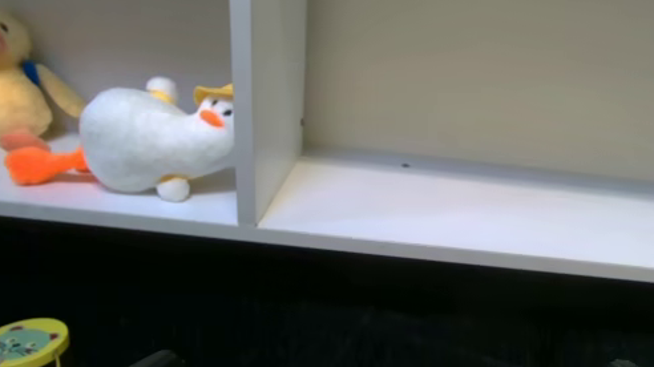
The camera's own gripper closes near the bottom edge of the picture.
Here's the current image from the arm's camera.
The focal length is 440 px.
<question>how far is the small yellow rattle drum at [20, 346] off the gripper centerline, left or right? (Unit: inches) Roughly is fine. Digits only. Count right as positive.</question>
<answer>-10</answer>
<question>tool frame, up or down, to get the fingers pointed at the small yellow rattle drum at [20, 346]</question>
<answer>down</answer>
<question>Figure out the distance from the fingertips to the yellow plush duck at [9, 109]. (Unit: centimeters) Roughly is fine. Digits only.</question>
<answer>42</answer>
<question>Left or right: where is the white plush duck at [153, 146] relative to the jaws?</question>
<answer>left</answer>
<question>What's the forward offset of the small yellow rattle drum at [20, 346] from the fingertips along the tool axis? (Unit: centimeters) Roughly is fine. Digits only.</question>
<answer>13</answer>
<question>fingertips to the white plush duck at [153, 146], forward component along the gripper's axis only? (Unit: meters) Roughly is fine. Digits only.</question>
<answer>0.22</answer>
